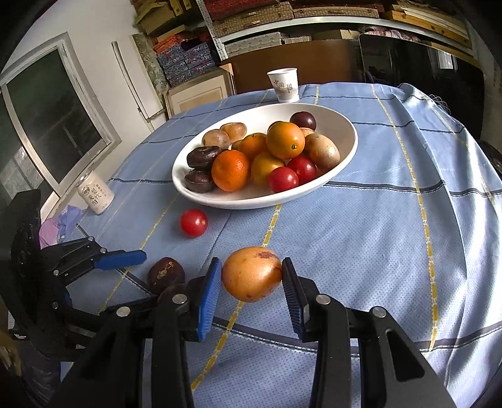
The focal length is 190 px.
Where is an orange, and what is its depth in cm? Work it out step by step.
Position in the image: (231, 166)
Opposite edges: (230, 150), (230, 191)
Size in the image = 191 - 150 = 41 px
True size: about 4.5 cm
Depth = focal length * true size / size in the image = 190 * 4.5 / 41 = 20.9 cm
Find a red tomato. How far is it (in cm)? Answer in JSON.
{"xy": [194, 222], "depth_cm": 19.1}
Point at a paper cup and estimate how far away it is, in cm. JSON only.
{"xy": [285, 80], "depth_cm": 36.3}
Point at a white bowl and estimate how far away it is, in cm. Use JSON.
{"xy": [333, 125], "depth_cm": 24.3}
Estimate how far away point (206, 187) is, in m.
0.222
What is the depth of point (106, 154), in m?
1.054
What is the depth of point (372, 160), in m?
0.208
